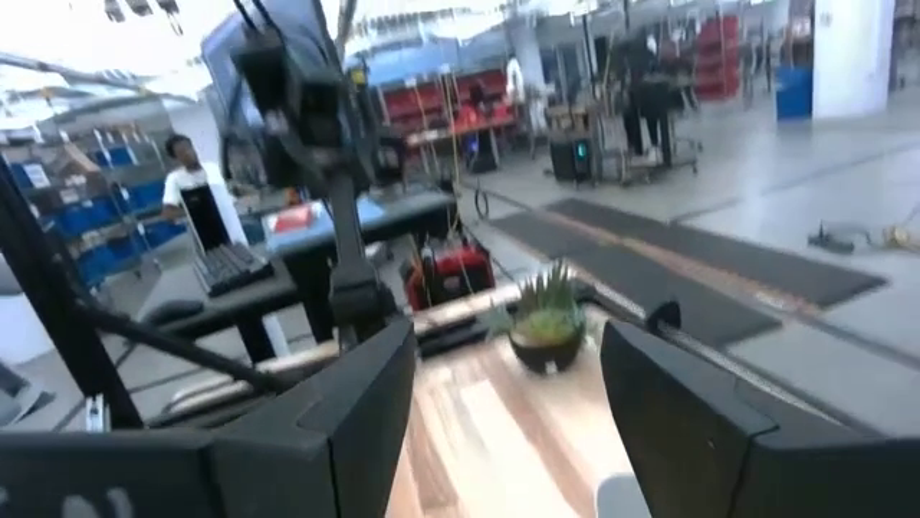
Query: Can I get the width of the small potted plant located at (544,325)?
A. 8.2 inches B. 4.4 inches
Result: B. 4.4 inches
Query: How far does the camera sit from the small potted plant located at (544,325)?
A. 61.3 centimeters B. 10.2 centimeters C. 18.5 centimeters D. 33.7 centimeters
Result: A. 61.3 centimeters
